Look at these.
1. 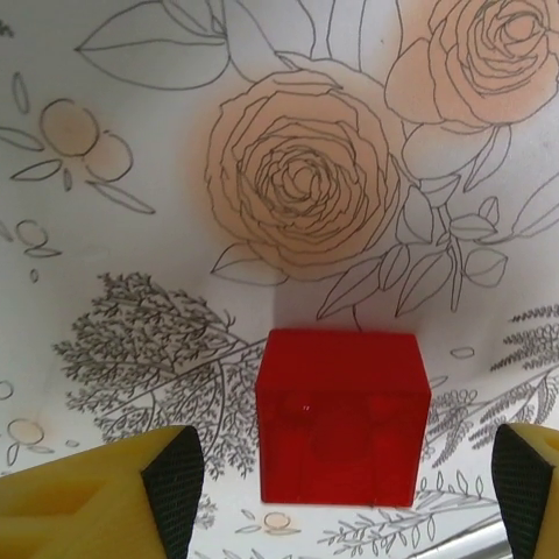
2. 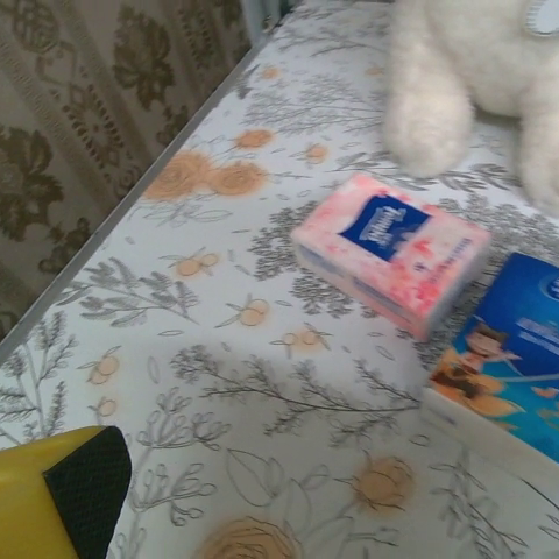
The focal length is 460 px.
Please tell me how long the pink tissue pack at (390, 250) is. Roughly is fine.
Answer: approx. 7 centimetres
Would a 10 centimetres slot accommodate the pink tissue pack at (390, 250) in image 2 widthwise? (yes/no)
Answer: yes
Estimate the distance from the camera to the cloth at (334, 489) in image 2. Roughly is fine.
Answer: approx. 16 centimetres
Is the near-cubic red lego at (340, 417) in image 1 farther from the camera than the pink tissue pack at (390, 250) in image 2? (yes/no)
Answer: no
